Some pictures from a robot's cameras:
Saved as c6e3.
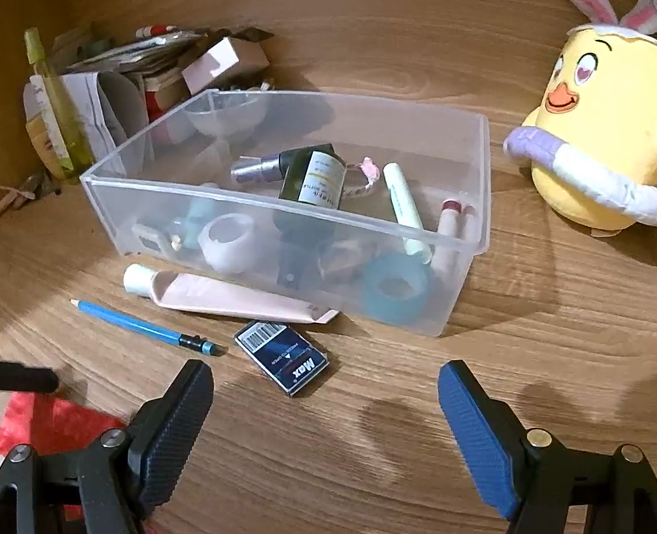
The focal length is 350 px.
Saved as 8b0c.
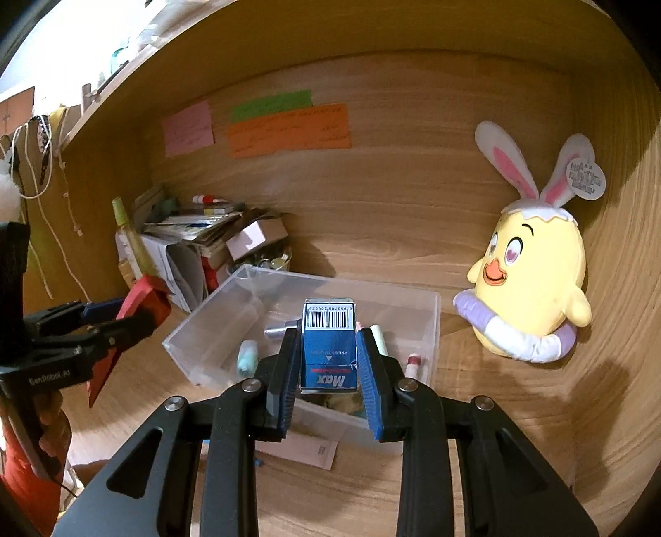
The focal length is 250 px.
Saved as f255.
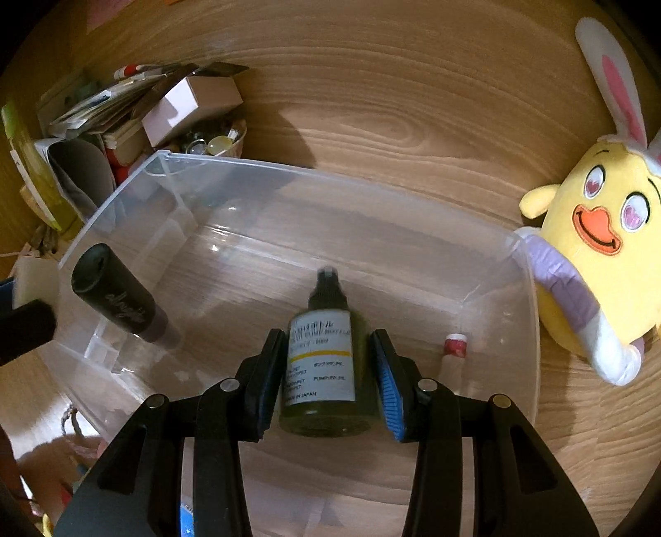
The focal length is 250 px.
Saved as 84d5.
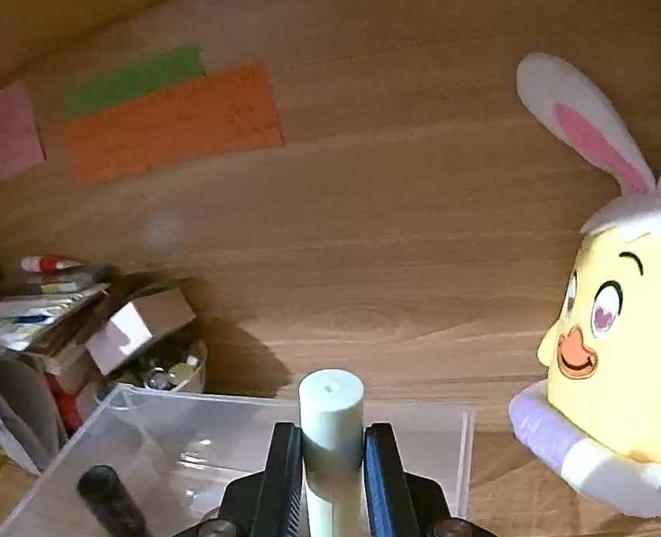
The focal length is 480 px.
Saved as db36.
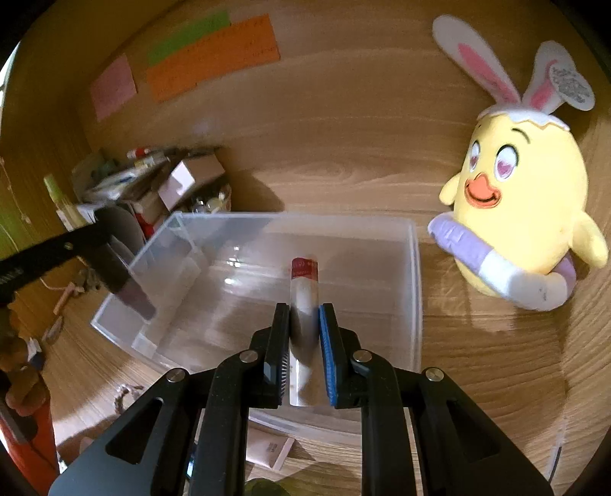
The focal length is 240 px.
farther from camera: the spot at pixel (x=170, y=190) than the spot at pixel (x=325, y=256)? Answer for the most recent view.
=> yep
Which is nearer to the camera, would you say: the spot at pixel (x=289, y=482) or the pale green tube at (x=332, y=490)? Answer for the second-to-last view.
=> spot at pixel (x=289, y=482)
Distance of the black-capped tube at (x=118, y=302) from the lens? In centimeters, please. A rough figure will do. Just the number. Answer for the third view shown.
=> 8
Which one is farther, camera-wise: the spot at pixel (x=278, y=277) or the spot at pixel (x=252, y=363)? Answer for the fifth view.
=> spot at pixel (x=278, y=277)
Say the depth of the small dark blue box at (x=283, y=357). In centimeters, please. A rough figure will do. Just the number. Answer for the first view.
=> 18
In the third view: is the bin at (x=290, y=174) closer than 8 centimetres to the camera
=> nope
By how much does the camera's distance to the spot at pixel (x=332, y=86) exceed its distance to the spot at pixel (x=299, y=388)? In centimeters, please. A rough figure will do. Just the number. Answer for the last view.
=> 11
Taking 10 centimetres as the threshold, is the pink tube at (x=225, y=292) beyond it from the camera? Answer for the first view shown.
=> yep
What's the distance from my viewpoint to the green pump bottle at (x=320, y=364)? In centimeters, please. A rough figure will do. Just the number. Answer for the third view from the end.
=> 9
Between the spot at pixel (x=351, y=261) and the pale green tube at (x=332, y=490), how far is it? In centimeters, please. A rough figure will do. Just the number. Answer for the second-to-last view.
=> 26
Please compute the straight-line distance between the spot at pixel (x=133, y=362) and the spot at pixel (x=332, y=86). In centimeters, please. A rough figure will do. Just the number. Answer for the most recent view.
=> 39
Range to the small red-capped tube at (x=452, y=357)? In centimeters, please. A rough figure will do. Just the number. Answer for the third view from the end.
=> 14
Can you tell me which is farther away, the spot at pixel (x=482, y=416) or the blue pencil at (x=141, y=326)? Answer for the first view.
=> blue pencil at (x=141, y=326)
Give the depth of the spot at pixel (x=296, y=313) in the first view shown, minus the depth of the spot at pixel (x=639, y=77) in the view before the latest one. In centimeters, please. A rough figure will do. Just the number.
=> -6
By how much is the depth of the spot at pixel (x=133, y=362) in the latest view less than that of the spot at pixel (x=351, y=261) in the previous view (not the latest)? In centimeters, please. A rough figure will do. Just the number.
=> 17
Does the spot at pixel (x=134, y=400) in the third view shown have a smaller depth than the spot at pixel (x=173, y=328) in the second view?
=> yep
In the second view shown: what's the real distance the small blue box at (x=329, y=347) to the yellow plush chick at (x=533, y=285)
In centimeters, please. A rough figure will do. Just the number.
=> 20
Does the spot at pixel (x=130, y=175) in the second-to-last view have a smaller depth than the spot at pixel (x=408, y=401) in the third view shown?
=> nope
